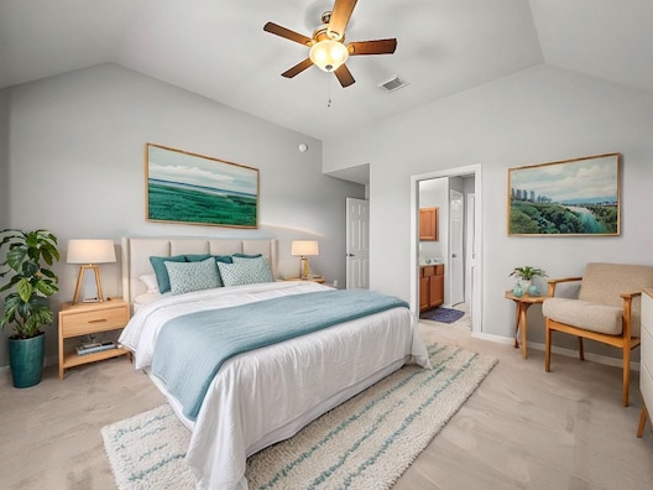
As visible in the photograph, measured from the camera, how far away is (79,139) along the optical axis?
3066mm

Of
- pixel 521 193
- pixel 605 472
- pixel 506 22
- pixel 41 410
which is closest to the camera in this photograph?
pixel 605 472

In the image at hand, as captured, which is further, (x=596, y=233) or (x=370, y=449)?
(x=596, y=233)

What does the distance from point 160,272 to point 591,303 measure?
396 centimetres

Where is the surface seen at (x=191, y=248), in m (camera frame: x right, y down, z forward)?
(-1.62, 0.04, 3.69)

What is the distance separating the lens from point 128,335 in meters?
2.63

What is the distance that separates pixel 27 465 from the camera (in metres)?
1.62

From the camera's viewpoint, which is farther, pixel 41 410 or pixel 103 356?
pixel 103 356

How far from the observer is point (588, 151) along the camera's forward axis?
3114 mm

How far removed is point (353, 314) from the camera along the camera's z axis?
231cm

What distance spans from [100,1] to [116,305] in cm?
245

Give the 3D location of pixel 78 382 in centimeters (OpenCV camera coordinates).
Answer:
(-209, 116, 257)

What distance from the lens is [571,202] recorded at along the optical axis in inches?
125

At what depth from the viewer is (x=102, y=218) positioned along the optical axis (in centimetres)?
320

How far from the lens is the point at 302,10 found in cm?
251

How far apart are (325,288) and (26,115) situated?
325 cm

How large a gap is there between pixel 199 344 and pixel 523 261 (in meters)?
3.42

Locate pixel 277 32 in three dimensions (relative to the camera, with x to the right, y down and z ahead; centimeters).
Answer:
(-36, -155, 228)

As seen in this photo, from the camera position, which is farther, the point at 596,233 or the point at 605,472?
the point at 596,233

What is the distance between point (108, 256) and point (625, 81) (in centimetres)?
496

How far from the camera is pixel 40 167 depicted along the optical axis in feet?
9.40

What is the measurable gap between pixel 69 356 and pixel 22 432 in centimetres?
97

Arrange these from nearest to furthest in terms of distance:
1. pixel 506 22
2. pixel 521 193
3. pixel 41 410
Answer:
pixel 41 410 → pixel 506 22 → pixel 521 193
